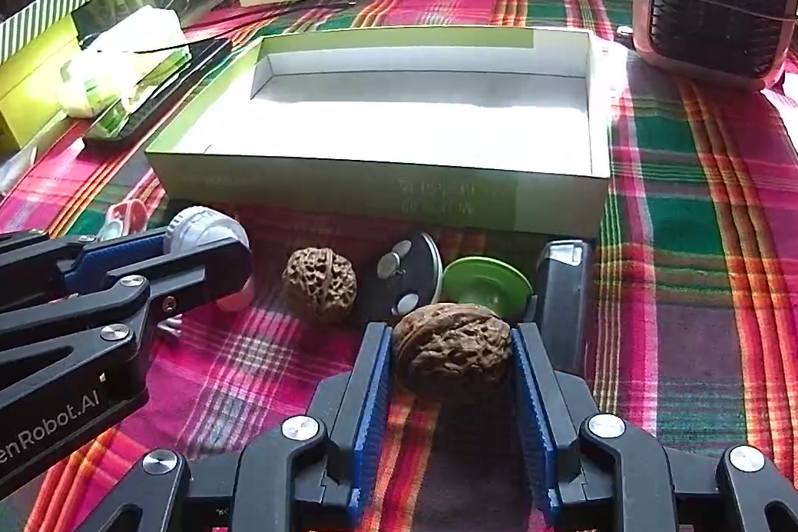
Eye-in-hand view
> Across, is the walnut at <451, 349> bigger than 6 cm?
No
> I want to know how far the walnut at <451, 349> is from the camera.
10.5 cm
